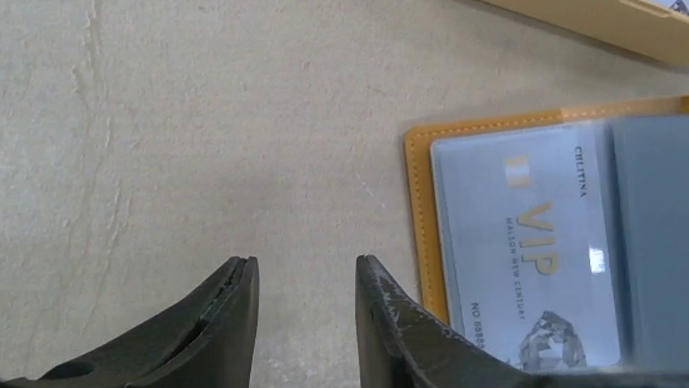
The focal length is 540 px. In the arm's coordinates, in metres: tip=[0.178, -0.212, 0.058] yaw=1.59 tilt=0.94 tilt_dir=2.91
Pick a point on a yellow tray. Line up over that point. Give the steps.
Yellow tray: at (670, 35)
Spot straight below the gripper: (268, 256)
Gap right in the picture ≈ 0.155 m
Gap up in the picture ≈ 0.087 m
Picture right, in the arm's axes = (cos(yaw), sin(yaw)) = (cos(1.59), sin(1.59)) = (-0.019, 1.000)
Picture up, in the arm's axes = (-sin(yaw), cos(yaw)) = (-1.000, -0.019)
Move = gap right × picture right + gap up × picture up = 0.155 × (-0.019, 1.000) + 0.087 × (-1.000, -0.019) = (-0.090, 0.153) m
Target = tip + move = (0.178, -0.212) + (-0.090, 0.153) = (0.088, -0.059) m
Length of the move = √((-0.090)² + 0.153²) = 0.178 m
Lined up before the move (within 0.02 m)? 0.178 ≥ 0.02, so no
